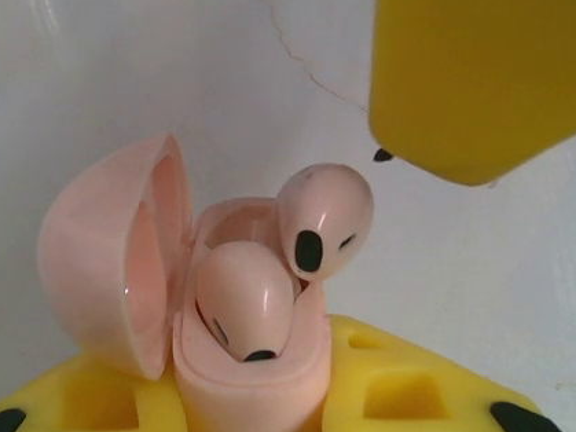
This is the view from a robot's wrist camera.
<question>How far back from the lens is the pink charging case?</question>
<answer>Roughly 60 millimeters</answer>
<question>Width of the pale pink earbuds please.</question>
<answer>Roughly 13 millimeters</answer>
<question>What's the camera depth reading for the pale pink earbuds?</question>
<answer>Roughly 64 millimeters</answer>
